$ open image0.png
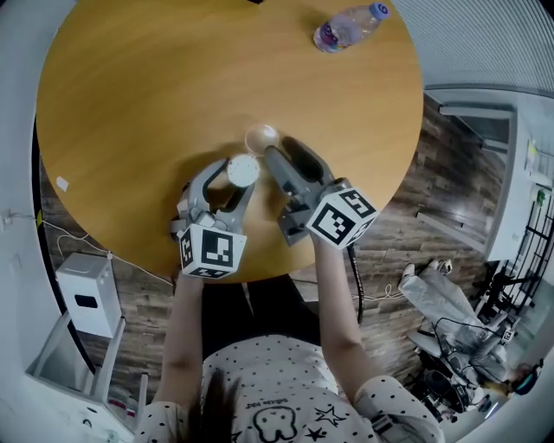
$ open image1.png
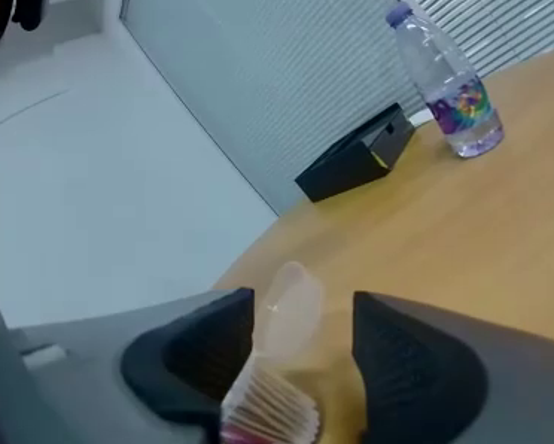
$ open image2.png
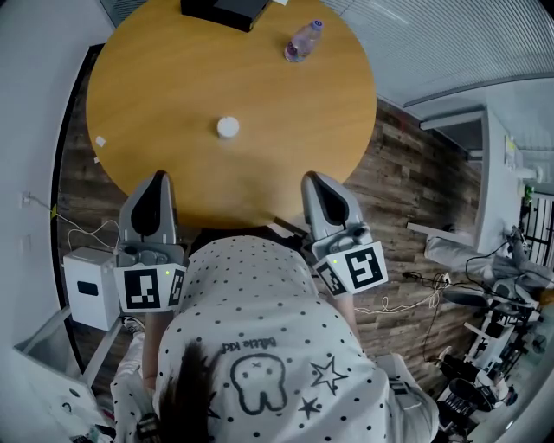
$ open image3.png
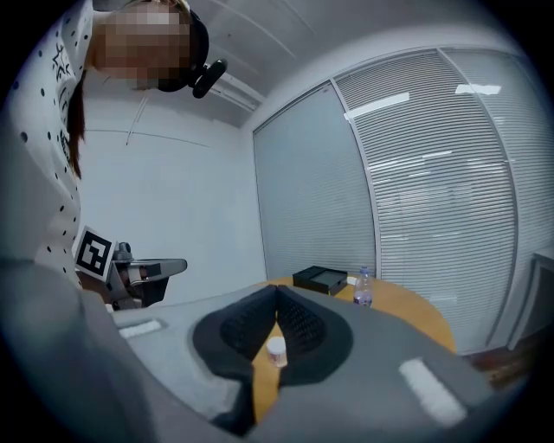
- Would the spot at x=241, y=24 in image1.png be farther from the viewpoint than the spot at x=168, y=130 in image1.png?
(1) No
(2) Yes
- (1)
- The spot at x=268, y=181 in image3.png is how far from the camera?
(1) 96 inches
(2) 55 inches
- (2)
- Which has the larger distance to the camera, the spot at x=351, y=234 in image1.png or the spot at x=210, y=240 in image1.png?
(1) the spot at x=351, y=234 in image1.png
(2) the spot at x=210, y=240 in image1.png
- (2)
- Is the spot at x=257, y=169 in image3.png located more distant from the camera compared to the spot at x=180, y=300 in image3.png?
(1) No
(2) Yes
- (2)
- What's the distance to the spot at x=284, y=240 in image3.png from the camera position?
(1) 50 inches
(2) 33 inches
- (1)
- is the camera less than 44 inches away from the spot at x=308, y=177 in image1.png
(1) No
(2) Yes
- (2)
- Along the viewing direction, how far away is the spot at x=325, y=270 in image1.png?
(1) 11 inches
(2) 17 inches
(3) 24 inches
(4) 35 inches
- (1)
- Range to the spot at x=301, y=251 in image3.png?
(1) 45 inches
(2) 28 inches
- (1)
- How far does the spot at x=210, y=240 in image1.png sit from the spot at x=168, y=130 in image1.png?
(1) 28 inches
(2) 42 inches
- (1)
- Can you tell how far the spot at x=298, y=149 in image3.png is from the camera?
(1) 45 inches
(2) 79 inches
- (1)
